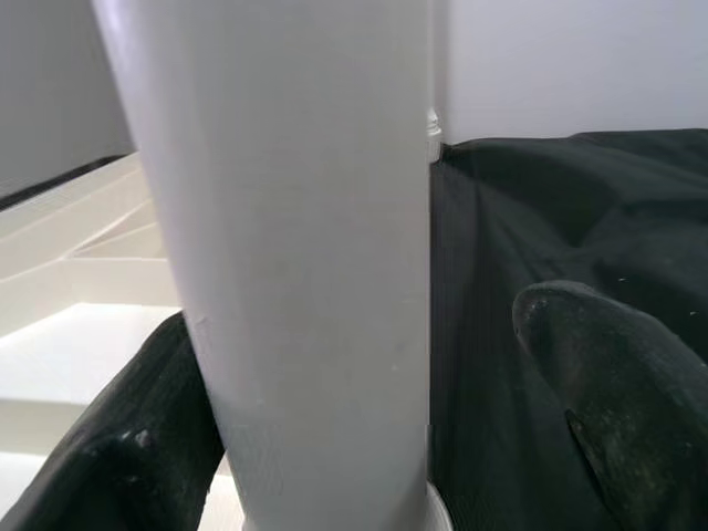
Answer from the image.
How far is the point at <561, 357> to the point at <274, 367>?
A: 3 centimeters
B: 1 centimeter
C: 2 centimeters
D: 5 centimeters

D

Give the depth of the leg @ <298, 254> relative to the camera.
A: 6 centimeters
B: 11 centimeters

A

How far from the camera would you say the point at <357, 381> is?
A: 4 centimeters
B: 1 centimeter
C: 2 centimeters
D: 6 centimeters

D

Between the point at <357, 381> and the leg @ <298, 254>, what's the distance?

2 centimeters.

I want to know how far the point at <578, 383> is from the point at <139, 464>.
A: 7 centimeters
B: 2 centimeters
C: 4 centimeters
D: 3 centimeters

A

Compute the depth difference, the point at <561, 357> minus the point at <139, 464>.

2 centimeters.

